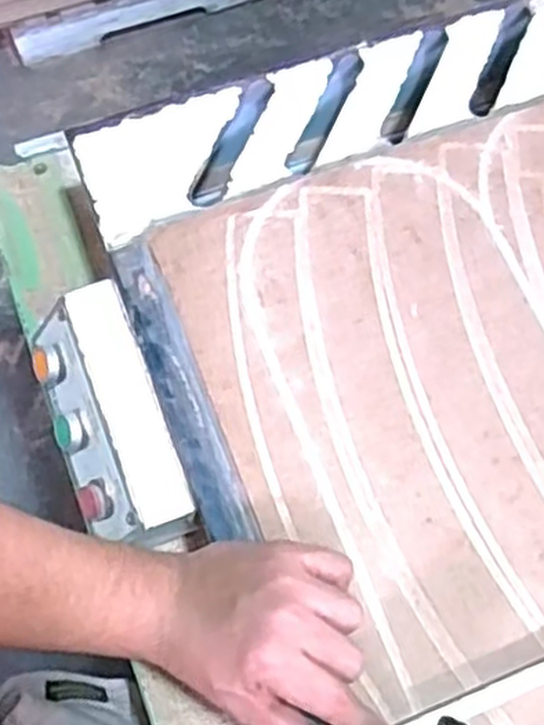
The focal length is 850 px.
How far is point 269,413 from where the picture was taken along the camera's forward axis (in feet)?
1.919

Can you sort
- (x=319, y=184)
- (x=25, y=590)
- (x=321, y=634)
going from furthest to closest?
(x=319, y=184), (x=321, y=634), (x=25, y=590)

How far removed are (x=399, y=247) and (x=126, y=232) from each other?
20.5 cm

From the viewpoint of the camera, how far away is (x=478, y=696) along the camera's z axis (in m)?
0.509

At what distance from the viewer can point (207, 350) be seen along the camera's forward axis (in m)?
0.599

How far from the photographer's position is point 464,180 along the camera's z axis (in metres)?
0.649

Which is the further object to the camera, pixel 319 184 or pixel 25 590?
pixel 319 184

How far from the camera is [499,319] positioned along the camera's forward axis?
611mm

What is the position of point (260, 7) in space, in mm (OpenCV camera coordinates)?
(-24, -753, 1810)

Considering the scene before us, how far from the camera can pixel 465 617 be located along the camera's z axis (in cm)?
53.9

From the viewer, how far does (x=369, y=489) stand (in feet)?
1.860

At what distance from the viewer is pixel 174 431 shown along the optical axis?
59.1cm

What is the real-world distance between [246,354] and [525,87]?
33.4 centimetres

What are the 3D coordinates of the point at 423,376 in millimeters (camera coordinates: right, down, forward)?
(106, 10, 595)

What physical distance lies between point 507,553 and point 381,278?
0.692ft

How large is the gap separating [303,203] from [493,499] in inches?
10.12

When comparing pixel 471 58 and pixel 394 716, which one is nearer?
pixel 394 716

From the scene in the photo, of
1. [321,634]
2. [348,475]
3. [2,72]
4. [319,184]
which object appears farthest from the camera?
[2,72]

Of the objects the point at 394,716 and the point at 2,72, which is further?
the point at 2,72

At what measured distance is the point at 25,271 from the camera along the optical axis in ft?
2.497

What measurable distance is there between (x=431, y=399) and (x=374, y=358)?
0.049m

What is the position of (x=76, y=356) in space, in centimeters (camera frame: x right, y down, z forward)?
(-14.1, -0.4, 62.4)

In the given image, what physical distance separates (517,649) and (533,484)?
0.108m
